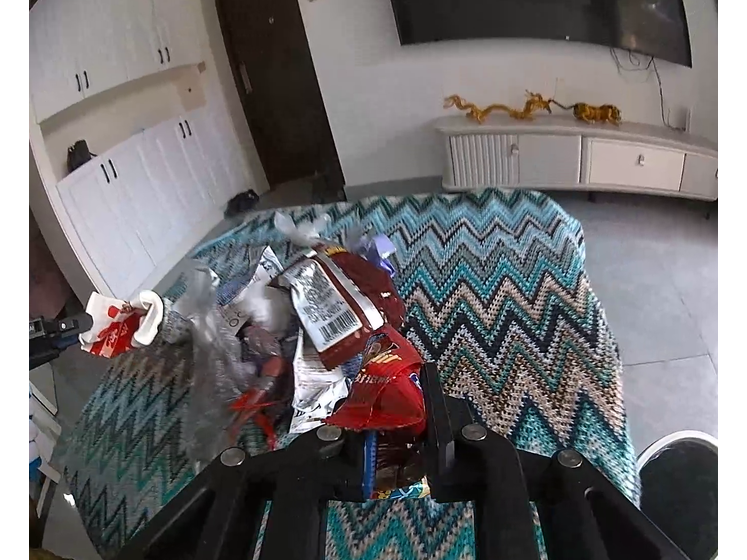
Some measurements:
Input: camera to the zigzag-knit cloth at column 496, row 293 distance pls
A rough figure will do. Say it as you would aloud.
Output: eleven inches
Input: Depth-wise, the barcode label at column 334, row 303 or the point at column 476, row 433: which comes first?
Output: the point at column 476, row 433
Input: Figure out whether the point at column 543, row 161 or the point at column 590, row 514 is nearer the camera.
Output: the point at column 590, row 514
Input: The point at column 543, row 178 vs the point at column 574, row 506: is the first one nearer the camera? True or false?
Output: false
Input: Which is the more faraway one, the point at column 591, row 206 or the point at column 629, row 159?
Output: the point at column 591, row 206
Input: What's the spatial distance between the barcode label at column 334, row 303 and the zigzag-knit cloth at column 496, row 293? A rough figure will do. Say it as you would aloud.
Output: six inches
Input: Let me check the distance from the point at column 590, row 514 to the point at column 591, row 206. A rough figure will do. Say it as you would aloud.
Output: sixty-four inches
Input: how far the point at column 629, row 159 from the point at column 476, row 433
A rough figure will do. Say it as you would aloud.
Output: sixty-two inches
